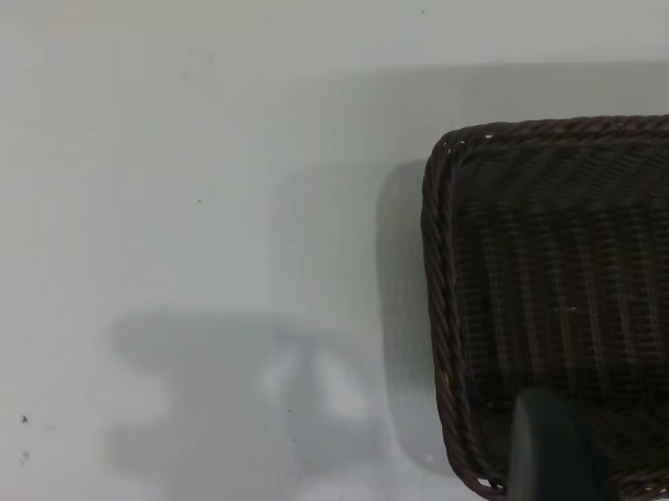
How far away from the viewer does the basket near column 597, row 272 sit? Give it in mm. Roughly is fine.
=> 503 mm
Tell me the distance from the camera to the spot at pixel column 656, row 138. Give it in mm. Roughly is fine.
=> 434 mm
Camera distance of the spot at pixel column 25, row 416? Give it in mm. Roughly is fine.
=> 465 mm
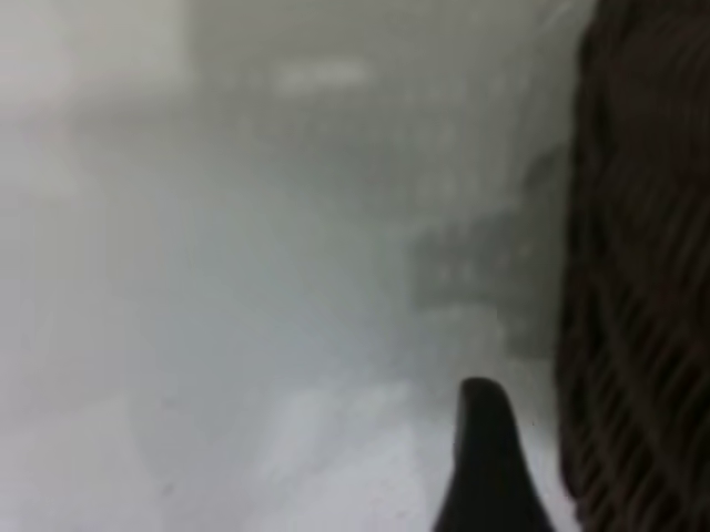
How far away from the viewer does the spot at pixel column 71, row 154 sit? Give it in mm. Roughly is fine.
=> 148 mm
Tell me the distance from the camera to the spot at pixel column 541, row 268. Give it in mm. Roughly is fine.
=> 183 mm
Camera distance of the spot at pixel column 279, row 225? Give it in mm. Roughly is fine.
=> 163 mm
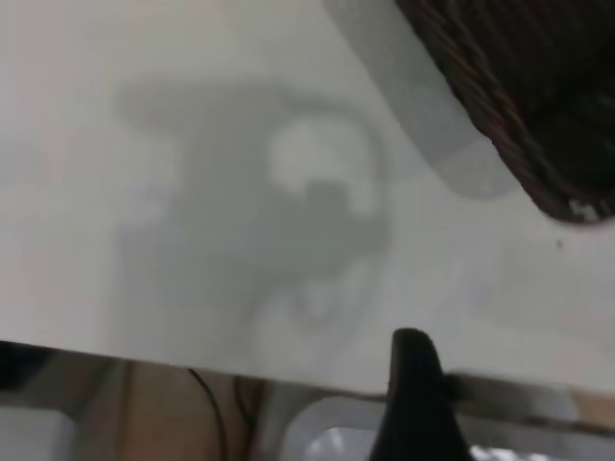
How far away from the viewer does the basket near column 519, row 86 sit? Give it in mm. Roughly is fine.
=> 351 mm
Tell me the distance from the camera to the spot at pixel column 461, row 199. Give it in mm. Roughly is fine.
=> 361 mm
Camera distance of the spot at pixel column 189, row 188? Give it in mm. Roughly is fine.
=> 340 mm
